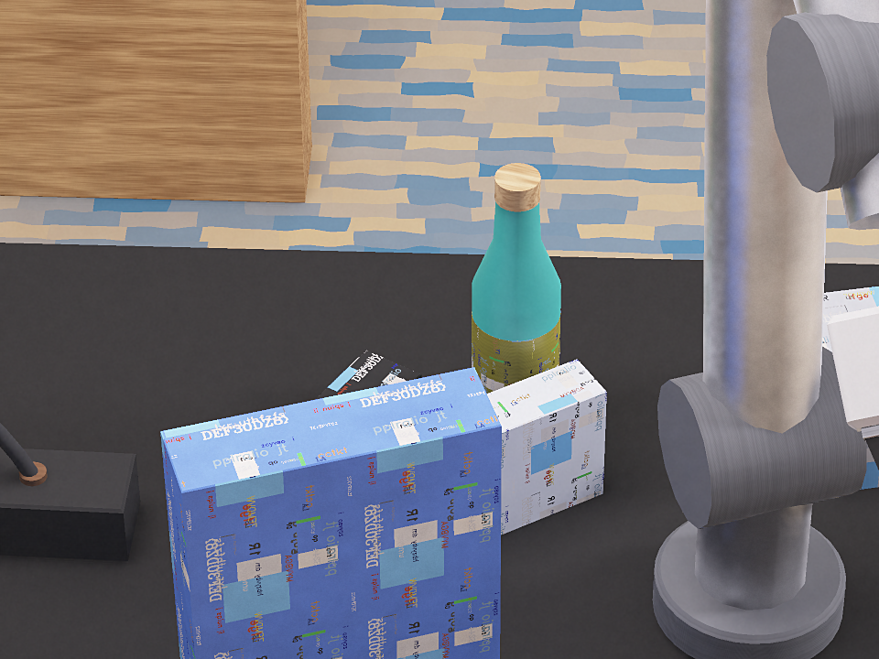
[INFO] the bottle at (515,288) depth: 2.1 meters
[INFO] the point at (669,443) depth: 2.0 meters
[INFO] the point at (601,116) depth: 3.6 meters
